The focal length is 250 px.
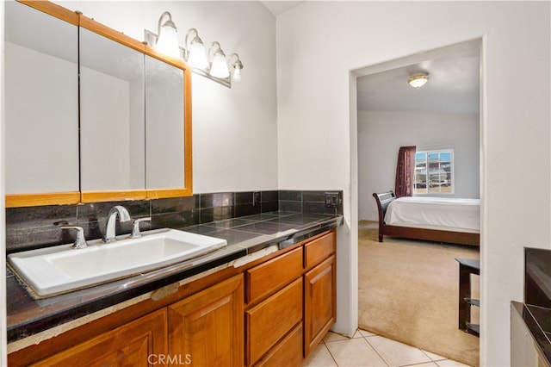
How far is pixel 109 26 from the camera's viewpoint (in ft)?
3.83

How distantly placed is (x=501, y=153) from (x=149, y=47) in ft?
6.38

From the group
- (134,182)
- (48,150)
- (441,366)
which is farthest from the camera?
(441,366)

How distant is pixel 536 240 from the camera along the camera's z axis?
4.23 ft

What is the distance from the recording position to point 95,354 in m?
0.60

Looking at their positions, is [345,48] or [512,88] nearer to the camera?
[512,88]

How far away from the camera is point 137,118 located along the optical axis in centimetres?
129

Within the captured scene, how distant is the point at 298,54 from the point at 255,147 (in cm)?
88

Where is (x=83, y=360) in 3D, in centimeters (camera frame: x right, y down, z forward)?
(-44, 41, 58)

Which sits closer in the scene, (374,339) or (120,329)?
(120,329)

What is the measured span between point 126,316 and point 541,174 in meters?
1.88

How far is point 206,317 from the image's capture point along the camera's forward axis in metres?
0.87

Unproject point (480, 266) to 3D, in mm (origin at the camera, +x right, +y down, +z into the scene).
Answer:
(1188, 481, 1461)

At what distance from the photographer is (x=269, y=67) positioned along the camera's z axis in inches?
85.0

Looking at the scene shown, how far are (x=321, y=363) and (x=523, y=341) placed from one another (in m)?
1.03

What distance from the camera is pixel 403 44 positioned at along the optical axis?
1644 millimetres

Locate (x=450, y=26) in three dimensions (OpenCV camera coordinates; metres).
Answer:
(1.04, -0.93, 1.50)

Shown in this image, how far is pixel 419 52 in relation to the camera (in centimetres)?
159

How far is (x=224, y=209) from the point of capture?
1717 millimetres

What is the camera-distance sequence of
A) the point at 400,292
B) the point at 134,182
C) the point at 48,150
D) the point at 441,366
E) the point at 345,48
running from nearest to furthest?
1. the point at 48,150
2. the point at 134,182
3. the point at 441,366
4. the point at 345,48
5. the point at 400,292

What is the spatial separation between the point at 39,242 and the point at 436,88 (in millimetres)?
5074

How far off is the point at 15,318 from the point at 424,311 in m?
2.57
